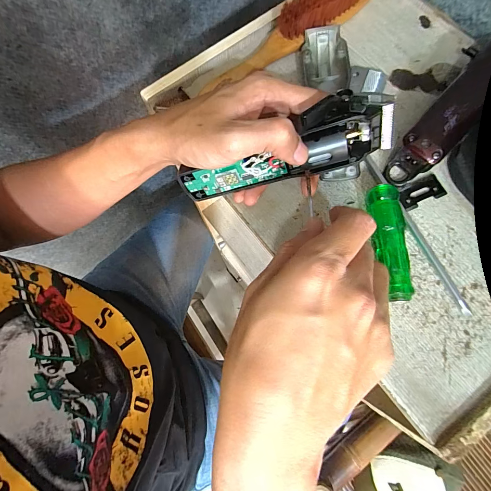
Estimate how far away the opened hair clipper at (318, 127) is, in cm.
23.0
